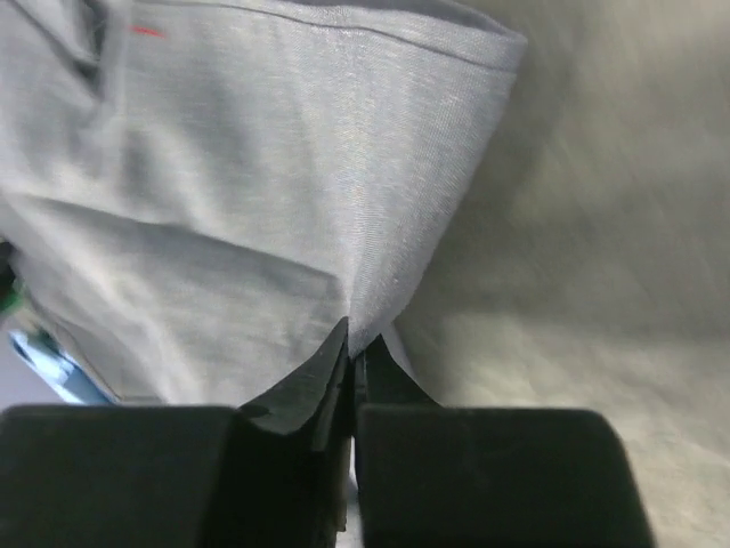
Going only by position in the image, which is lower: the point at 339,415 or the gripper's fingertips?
the point at 339,415
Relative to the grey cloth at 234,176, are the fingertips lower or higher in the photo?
lower
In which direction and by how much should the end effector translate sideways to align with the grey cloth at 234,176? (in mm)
45 left
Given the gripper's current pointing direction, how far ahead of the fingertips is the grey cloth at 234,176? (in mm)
46
